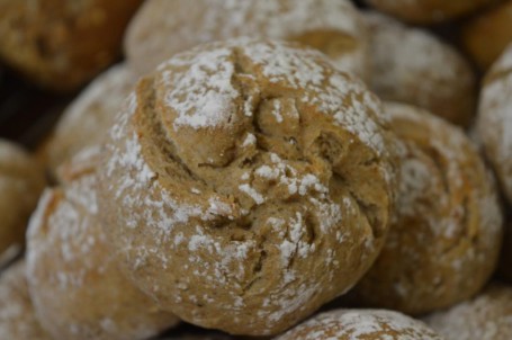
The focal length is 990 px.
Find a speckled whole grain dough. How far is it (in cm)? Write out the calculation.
Position in the image: (249, 184)
Endpoints: (150, 292), (348, 75)
Span in the image = √((348 − 150)² + (292 − 75)²) = 294 px
Physical span ≈ 9.3 cm
Distance = focal length × physical span ÷ span in the image = 990 × 9.3 ÷ 294 = 31.3 cm
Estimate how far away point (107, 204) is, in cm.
32.6
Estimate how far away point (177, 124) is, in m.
0.311
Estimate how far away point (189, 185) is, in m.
0.308
